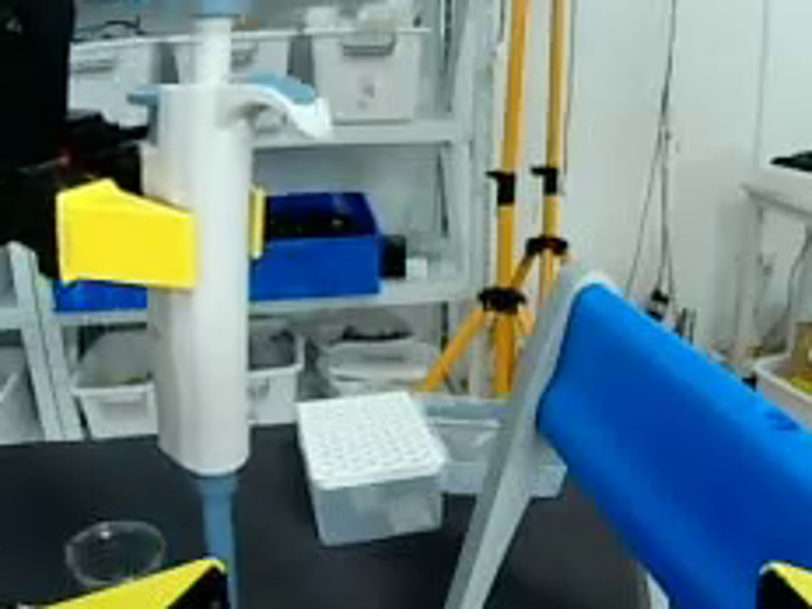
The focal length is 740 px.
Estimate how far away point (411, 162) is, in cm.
231.5
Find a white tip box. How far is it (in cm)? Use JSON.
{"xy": [372, 467], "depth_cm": 55.0}
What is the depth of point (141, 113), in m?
1.53
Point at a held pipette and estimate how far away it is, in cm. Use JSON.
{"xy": [197, 285], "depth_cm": 19.1}
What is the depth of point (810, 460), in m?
0.18
